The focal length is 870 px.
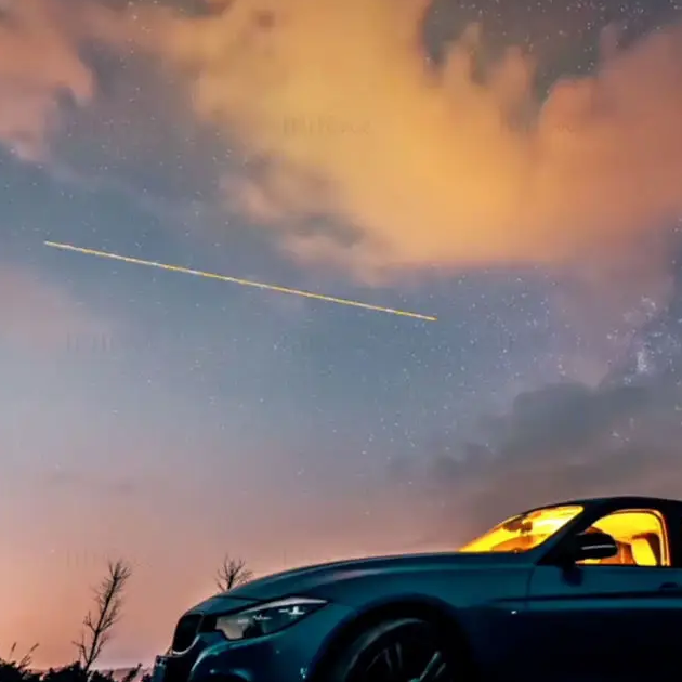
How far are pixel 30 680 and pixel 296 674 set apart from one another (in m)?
15.0

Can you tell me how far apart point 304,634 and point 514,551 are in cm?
140

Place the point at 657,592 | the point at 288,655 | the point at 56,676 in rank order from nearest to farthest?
the point at 288,655 → the point at 657,592 → the point at 56,676

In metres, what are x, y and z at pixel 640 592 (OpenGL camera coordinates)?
(1.71, -1.44, -4.98)

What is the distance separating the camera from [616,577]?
16.3ft

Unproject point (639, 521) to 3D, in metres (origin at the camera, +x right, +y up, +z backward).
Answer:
(1.94, -1.17, -5.66)

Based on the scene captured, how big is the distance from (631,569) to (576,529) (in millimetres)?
402

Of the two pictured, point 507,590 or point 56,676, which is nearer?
point 507,590

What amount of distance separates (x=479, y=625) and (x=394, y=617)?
1.54 feet

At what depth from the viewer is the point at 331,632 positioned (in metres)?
4.08

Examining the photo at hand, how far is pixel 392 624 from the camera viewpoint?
13.9ft

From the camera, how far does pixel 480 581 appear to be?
15.0 feet

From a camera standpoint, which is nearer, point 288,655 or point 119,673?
point 288,655

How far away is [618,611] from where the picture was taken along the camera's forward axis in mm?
4829

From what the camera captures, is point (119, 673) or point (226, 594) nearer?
point (226, 594)

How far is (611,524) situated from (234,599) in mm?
2596

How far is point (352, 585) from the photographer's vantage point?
4270mm

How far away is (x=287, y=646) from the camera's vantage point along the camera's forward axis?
4053 mm

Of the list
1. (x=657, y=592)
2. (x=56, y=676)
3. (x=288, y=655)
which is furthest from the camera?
(x=56, y=676)

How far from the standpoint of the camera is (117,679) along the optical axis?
1940cm

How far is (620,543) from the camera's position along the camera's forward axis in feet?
19.1

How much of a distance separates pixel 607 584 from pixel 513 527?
41.2 inches

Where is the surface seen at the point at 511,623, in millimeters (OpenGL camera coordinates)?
(885, -1465, -4512)
